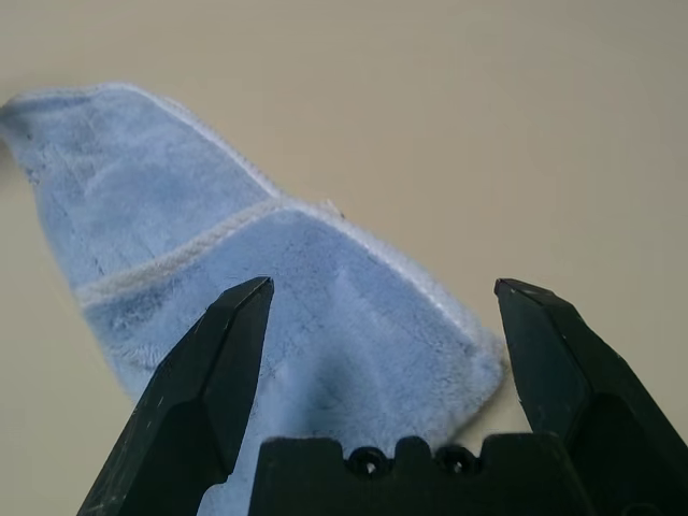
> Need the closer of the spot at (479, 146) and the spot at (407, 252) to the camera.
the spot at (407, 252)
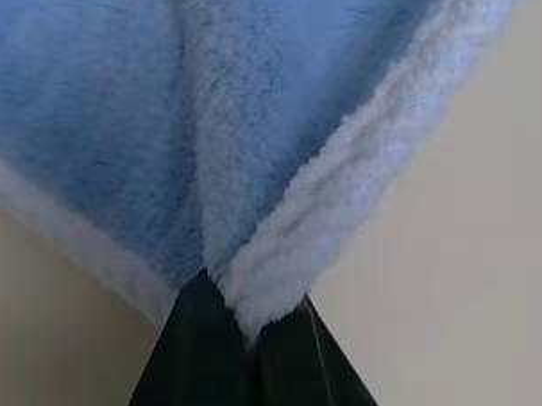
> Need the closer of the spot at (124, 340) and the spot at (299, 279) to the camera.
the spot at (299, 279)
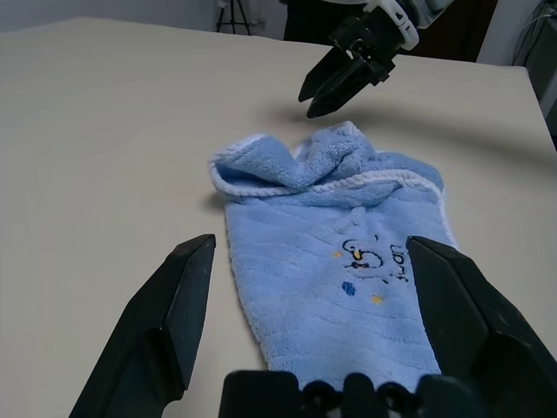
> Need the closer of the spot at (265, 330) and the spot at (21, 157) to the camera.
the spot at (265, 330)
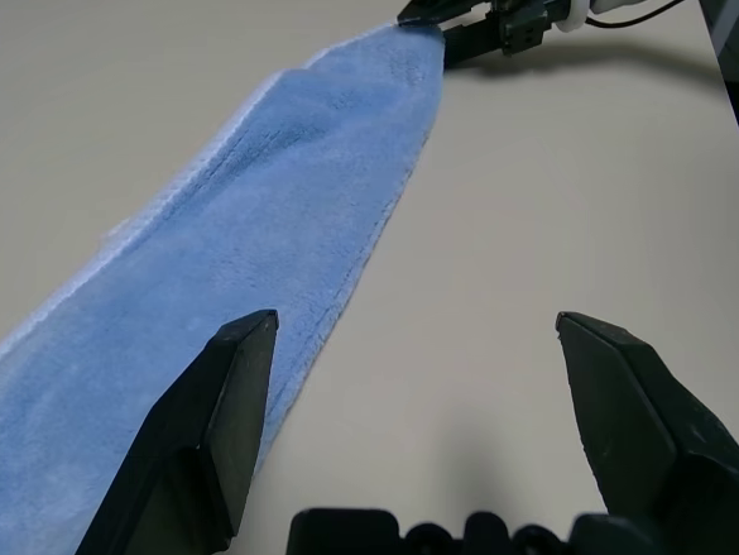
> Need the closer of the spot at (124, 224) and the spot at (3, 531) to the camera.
the spot at (3, 531)
